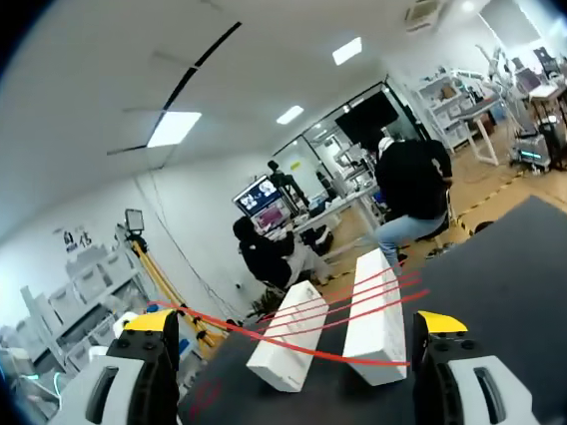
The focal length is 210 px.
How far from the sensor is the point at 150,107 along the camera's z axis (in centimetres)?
162.3

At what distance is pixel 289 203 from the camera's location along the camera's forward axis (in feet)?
11.200

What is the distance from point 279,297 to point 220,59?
294.8cm

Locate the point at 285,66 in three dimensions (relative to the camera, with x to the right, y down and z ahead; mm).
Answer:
(2, -2102, 2493)

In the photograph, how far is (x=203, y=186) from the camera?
3537 mm

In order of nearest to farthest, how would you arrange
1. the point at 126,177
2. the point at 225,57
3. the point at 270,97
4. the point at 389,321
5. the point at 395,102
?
the point at 389,321 < the point at 225,57 < the point at 126,177 < the point at 270,97 < the point at 395,102

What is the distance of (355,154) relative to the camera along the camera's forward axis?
10.257 feet

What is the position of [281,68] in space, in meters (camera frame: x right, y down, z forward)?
(-0.067, -2.054, 2.486)

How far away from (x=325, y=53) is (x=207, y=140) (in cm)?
243.4

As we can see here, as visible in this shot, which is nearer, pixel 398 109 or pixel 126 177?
pixel 126 177

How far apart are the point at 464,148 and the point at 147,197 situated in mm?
5575

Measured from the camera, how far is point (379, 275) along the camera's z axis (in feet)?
1.153

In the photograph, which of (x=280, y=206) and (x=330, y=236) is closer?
(x=280, y=206)

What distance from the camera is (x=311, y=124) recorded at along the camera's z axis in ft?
18.142

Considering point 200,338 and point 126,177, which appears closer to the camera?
point 200,338

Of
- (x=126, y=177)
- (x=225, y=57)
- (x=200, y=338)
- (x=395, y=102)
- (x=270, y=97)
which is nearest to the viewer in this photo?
(x=200, y=338)

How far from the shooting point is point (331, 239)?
11.801ft

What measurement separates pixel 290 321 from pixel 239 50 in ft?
7.804

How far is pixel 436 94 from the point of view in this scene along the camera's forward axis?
9.683 ft

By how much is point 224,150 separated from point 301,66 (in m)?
2.372

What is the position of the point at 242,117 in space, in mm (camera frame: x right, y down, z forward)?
(-737, -1668, 3374)

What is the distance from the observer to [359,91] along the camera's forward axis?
5.383 metres

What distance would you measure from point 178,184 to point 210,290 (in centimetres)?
174.6
